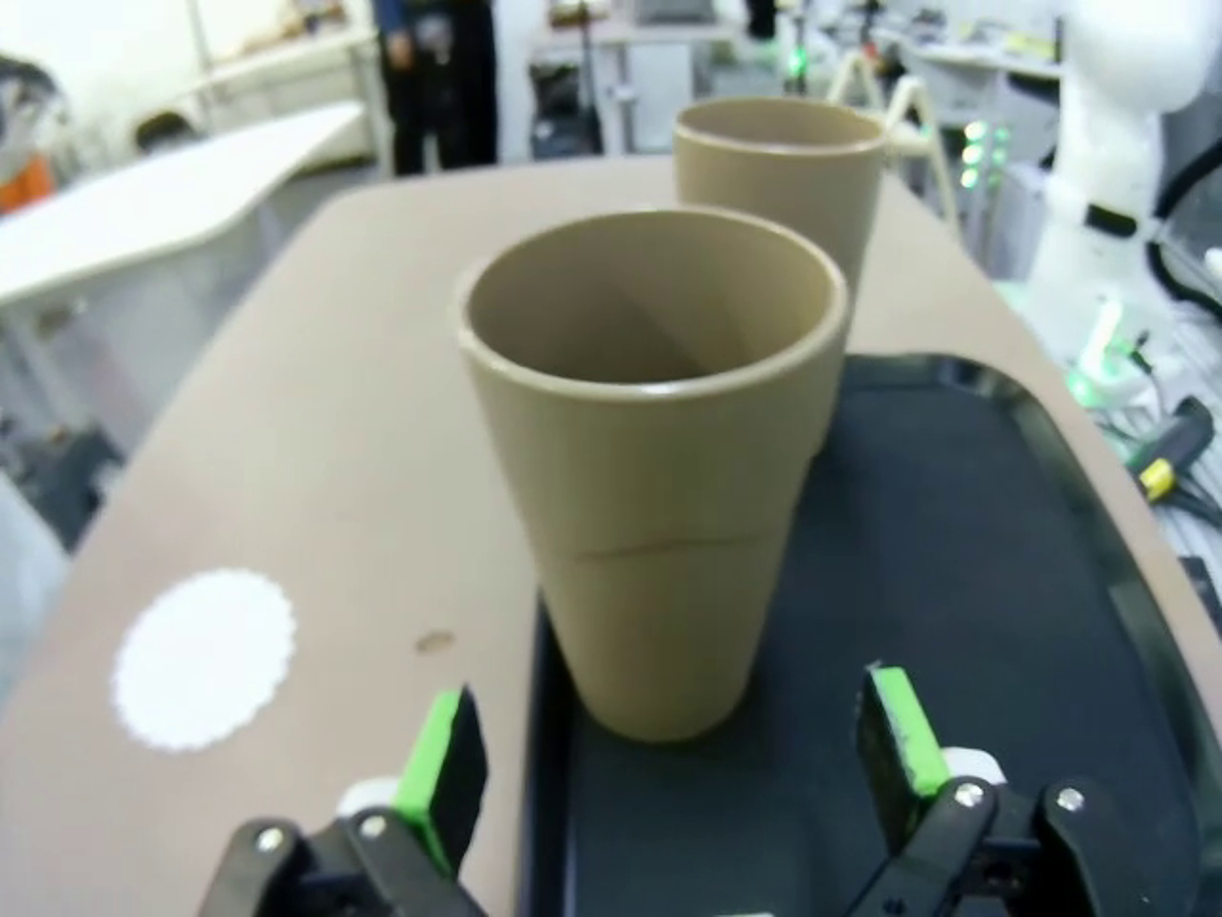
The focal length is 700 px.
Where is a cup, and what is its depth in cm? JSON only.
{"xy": [655, 352], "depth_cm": 20.2}
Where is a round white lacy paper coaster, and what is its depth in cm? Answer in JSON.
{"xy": [201, 663], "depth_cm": 26.7}
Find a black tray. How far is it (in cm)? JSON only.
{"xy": [957, 549], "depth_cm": 28.3}
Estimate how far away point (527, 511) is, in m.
0.16
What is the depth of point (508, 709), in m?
0.25
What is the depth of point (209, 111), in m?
2.79
